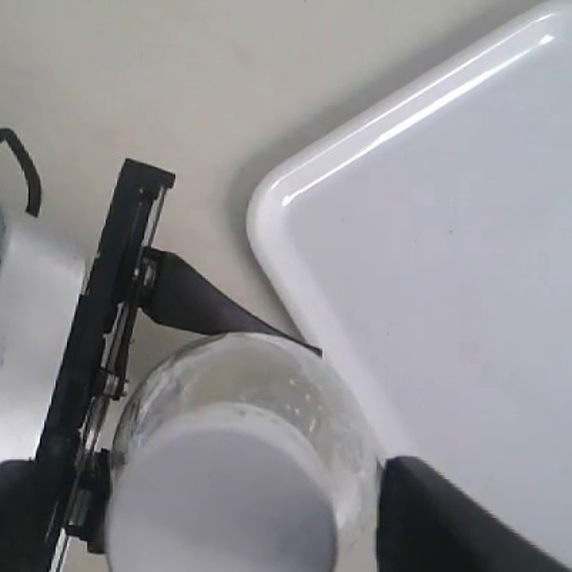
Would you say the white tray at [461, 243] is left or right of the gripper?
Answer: Right.
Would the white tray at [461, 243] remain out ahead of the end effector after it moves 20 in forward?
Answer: No.
